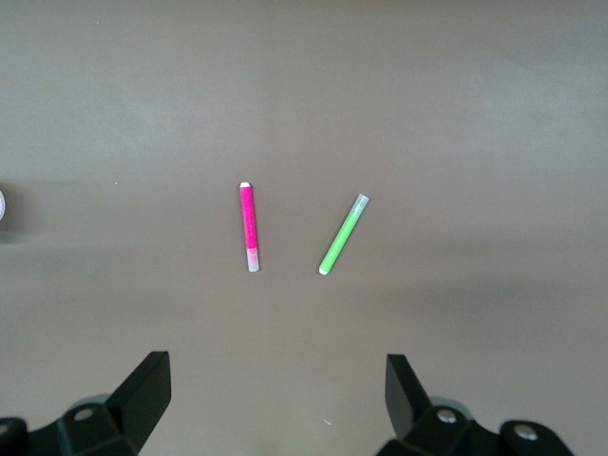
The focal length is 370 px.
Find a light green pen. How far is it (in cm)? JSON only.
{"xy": [353, 216], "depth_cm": 53.7}
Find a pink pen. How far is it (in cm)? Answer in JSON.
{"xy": [245, 187], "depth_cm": 53.1}
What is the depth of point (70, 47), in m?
0.508
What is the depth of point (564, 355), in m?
0.584
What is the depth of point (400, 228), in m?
0.550
